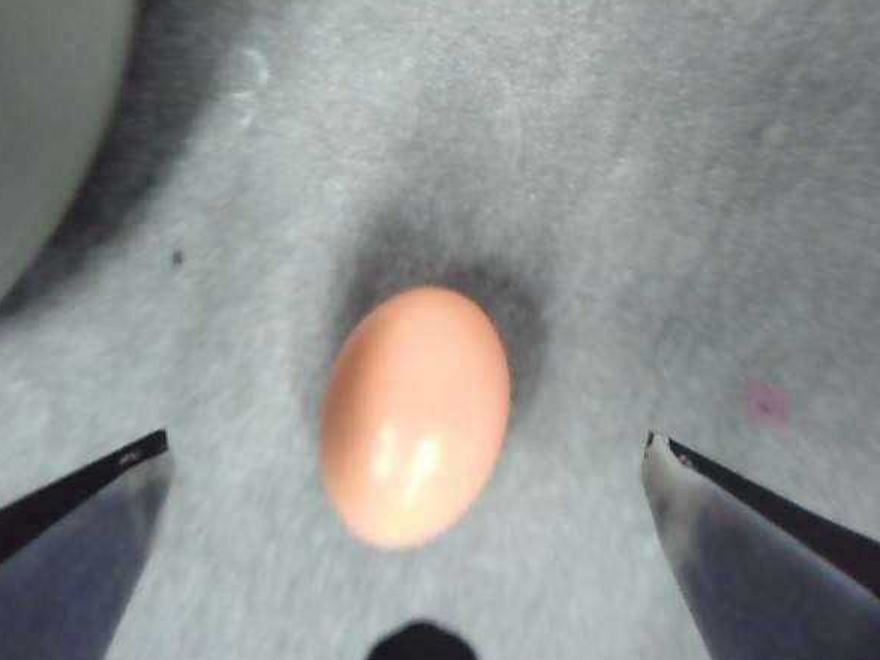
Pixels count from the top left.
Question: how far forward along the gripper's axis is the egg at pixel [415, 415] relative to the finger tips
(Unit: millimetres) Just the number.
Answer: 15

